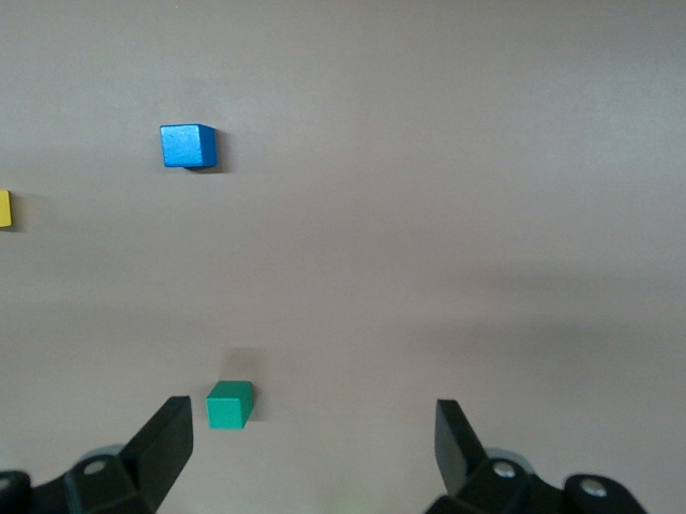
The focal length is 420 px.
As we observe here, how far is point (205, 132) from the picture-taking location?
0.515 m

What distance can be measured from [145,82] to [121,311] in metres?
0.321

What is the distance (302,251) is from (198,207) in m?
0.155

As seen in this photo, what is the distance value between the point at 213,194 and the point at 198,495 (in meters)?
0.480

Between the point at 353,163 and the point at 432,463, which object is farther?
the point at 432,463

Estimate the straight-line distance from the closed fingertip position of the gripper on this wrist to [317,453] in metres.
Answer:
0.525

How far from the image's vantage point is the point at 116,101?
54.7 cm

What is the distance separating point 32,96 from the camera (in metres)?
0.552

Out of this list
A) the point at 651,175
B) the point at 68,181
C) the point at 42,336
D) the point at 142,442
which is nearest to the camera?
the point at 142,442

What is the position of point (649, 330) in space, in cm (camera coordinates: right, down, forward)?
(41.5, 9.8, 56.2)

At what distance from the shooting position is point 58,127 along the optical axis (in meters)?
0.558

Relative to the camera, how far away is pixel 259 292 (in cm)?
58.5

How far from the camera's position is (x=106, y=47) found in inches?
21.00

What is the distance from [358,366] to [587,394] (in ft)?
1.078

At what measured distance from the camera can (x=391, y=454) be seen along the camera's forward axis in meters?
0.623

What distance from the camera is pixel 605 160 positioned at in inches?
20.54

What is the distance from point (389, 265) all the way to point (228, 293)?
0.230m

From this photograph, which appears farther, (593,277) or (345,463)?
(345,463)

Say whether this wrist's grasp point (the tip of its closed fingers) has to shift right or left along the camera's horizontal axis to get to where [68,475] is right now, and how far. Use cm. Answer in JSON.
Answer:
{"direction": "left", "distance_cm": 5.9}

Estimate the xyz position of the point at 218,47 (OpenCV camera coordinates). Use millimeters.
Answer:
(-163, -269, 525)

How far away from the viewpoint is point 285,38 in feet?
1.698

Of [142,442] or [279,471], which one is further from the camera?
[279,471]

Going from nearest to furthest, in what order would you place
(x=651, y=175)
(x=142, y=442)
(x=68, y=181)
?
(x=142, y=442)
(x=651, y=175)
(x=68, y=181)

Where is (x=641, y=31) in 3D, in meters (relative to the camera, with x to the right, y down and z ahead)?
(0.353, -0.271, 0.491)

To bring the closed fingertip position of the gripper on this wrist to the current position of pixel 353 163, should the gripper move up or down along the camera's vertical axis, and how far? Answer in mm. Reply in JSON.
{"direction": "up", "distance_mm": 185}

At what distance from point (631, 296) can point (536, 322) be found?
129 millimetres

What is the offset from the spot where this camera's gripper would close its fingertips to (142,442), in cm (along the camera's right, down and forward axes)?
(-4.7, -0.7, -4.7)
